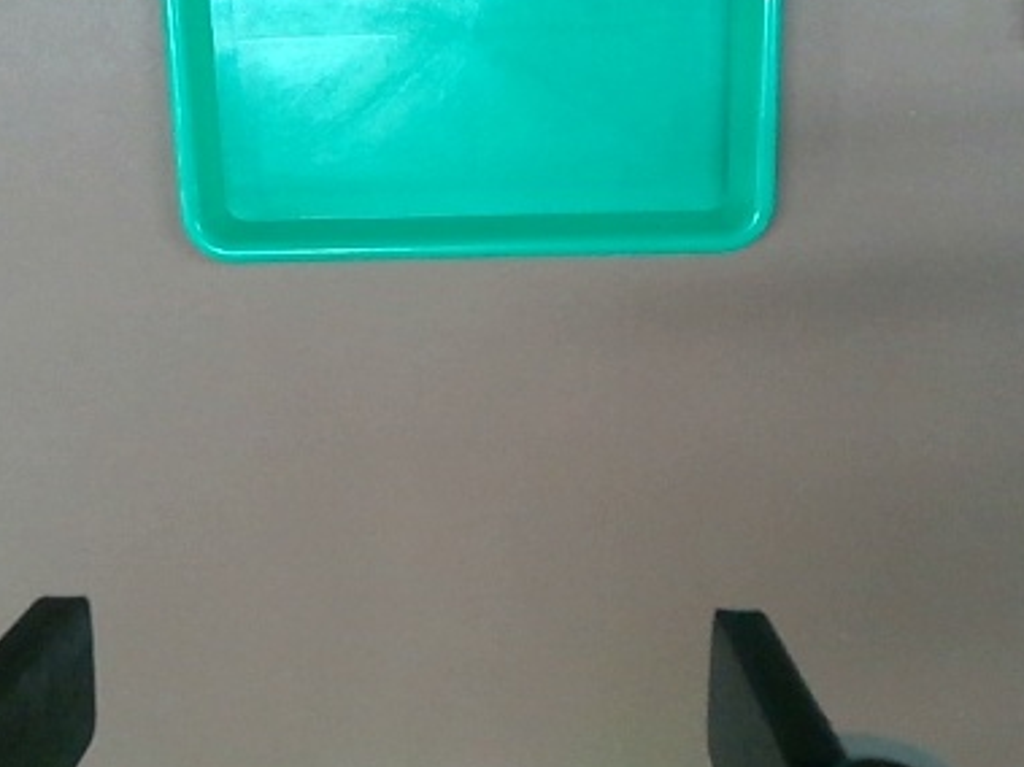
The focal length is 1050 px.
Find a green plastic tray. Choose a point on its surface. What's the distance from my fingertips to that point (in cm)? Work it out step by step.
Where the fingertips would meet: pixel (404, 669), depth ≈ 16.4 cm
Green plastic tray: pixel (476, 17), depth ≈ 59.4 cm
Ahead = object depth - fingertip depth = 59.4 - 16.4 = 43.0 cm
Right of the fingertips ≈ 1.4 cm
Down from the fingertips ≈ -20.7 cm
Straight-line distance = sqrt(ahead^2 + right^2 + down^2) = sqrt(43.0^2 + 1.4^2 + (-20.7)^2) = 47.7 cm
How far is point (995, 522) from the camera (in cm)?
65.7
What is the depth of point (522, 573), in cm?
67.4
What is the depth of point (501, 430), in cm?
65.2
